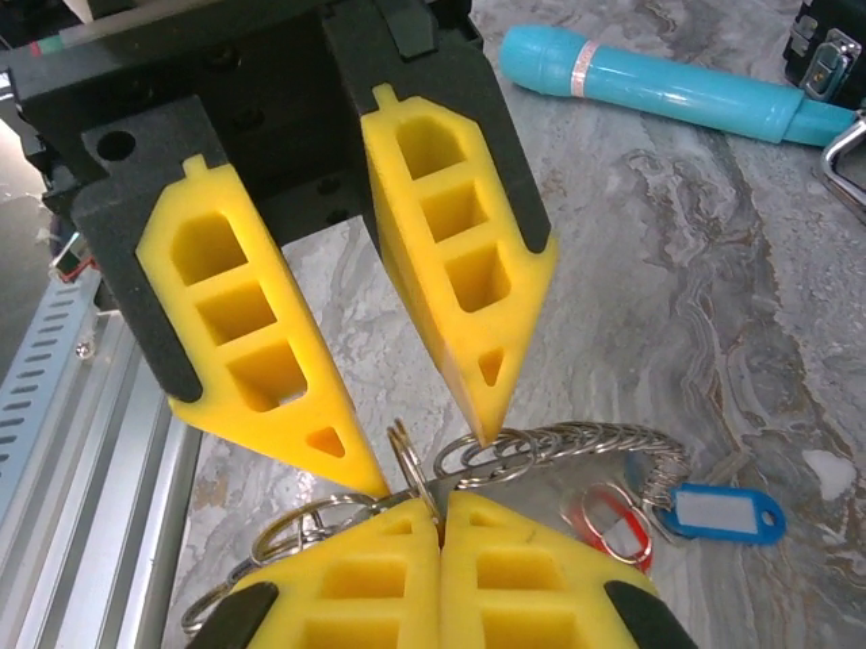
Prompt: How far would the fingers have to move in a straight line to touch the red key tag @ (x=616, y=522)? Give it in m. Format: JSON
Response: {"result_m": 0.164}

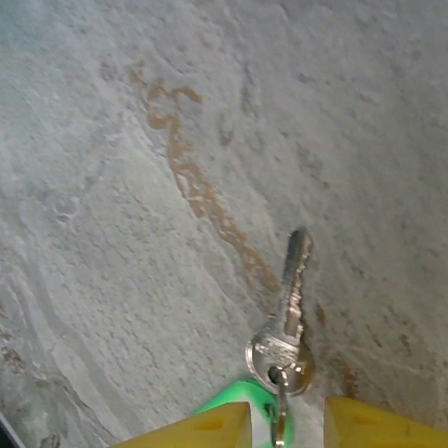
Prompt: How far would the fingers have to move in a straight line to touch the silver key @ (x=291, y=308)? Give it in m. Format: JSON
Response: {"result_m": 0.025}

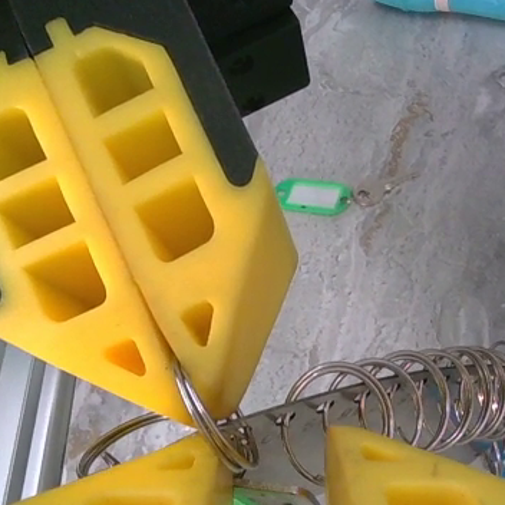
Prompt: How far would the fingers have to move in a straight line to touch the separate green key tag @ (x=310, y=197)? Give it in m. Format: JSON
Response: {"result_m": 0.247}

